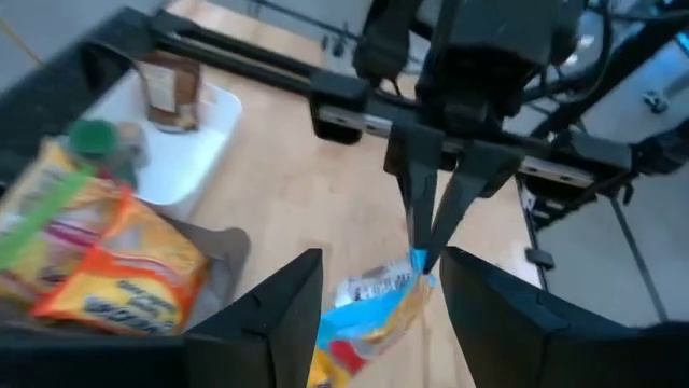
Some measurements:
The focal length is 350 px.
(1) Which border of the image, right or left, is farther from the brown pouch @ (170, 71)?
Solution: right
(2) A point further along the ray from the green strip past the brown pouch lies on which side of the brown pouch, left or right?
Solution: right
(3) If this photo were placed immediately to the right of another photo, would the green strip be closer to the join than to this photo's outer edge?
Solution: yes
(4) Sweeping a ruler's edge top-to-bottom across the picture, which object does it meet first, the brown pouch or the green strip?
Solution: the brown pouch
